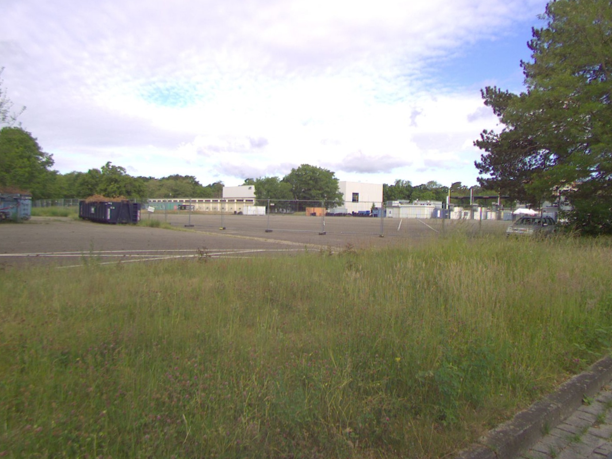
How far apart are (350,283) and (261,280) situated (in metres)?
1.33

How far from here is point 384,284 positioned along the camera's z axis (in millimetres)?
6611

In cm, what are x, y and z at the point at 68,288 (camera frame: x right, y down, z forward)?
(-298, 72, 541)

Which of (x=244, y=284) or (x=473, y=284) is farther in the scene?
(x=244, y=284)

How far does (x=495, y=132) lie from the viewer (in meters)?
29.8

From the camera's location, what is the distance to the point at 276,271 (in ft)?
22.3

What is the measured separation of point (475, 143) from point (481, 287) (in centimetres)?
2760

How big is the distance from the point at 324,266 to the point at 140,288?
3.52 m

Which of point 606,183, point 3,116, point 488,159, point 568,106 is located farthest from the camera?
point 488,159

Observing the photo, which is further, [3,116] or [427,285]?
[3,116]

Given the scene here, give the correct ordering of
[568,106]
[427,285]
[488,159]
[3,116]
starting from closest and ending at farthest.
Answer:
[427,285] → [568,106] → [3,116] → [488,159]

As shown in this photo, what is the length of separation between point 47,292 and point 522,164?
30242mm

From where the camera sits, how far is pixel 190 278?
6416 millimetres

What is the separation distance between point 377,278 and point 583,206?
67.0 feet

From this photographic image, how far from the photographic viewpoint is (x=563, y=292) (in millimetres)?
5491

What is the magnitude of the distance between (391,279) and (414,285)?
585 mm

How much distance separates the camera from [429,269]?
6552 mm

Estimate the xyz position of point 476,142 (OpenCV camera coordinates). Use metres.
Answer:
(11.79, -5.83, 30.94)

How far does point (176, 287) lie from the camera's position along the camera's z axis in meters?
5.89

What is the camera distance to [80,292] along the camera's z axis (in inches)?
204

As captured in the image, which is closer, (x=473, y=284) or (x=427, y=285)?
(x=473, y=284)

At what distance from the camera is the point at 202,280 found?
5.58 m

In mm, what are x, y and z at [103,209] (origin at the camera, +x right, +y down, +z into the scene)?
(-14230, -1317, 30226)
